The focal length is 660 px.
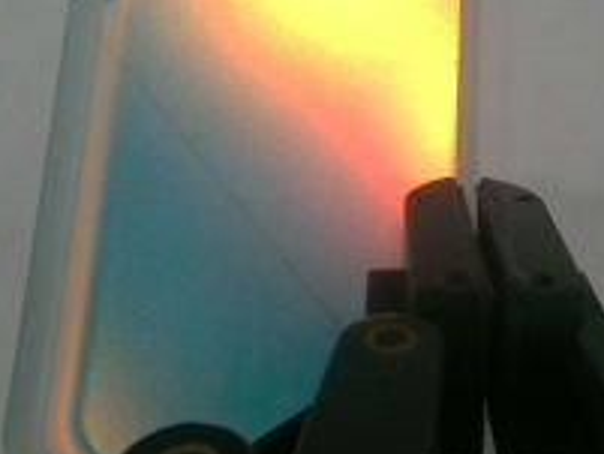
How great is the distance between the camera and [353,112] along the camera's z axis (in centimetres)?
11.8

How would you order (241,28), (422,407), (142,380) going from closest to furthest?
(422,407) < (142,380) < (241,28)

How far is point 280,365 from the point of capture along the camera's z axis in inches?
3.83

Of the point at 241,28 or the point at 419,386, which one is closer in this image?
the point at 419,386

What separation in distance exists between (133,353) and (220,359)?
0.014 metres

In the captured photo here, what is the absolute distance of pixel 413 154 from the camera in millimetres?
114

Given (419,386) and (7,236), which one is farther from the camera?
(7,236)

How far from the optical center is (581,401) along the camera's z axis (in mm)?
66

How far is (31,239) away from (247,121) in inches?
1.82

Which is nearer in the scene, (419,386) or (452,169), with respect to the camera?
(419,386)

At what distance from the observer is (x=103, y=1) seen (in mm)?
136

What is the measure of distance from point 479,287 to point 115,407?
5.9cm

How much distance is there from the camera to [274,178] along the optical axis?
121mm

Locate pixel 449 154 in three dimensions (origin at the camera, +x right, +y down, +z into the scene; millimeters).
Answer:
(26, -12, 110)

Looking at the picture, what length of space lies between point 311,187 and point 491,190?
3.4 cm

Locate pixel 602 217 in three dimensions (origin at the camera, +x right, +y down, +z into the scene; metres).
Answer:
(0.051, -0.001, 0.104)

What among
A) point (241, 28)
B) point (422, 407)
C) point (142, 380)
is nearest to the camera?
point (422, 407)

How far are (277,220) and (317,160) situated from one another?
0.013 metres

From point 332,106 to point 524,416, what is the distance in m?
0.067

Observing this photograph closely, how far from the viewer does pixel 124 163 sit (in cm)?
12.9

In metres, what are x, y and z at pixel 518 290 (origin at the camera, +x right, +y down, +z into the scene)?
(0.025, 0.007, 0.072)

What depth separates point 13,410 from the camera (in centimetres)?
12.2

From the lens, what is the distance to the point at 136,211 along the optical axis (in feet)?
0.417
